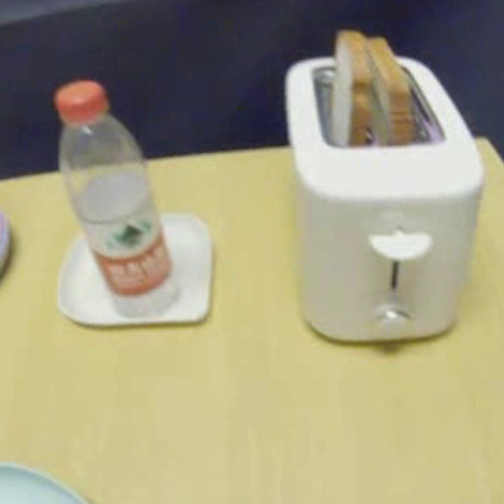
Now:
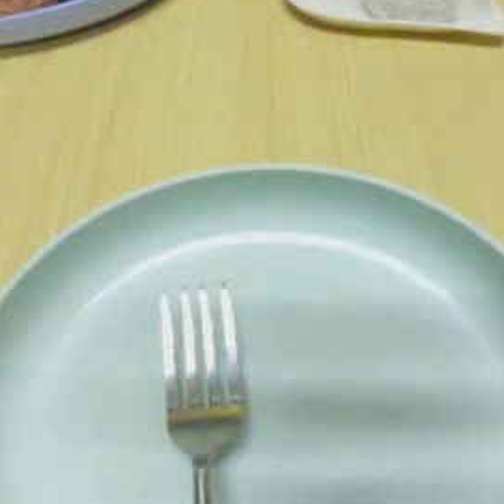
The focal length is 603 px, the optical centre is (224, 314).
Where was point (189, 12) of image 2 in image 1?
[2, 309]
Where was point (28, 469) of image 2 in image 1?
out of view
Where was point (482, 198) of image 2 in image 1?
[130, 468]
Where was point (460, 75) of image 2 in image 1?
[159, 360]
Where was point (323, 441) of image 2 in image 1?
out of view
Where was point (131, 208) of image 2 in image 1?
out of view
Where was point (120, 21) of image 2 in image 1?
out of view
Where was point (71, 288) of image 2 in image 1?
out of view
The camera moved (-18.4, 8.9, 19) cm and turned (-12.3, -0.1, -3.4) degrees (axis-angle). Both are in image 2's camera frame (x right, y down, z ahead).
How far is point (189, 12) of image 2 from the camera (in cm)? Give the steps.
Same point in image 1: (2, 309)
Lens distortion: too large to triangulate
Depth ≈ 34.9 cm
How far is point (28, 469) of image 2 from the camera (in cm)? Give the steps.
Same point in image 1: out of view, so can't triangulate
Depth ≈ 18.2 cm
